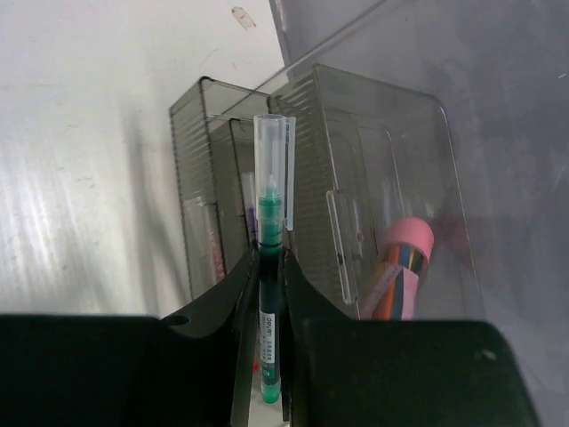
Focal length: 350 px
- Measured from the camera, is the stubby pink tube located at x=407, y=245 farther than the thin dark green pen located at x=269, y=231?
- yep
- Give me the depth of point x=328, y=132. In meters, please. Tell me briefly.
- In camera coordinates, point x=328, y=132 has a depth of 0.22 m.
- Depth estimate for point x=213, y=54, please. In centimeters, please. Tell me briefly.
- Looking through the camera, point x=213, y=54 is about 37 cm away.
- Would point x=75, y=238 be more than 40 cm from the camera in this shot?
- nope
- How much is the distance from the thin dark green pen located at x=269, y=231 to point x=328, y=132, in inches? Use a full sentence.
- The vector from the thin dark green pen located at x=269, y=231 to point x=328, y=132 has a length of 5 in.
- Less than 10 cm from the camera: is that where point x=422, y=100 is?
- nope
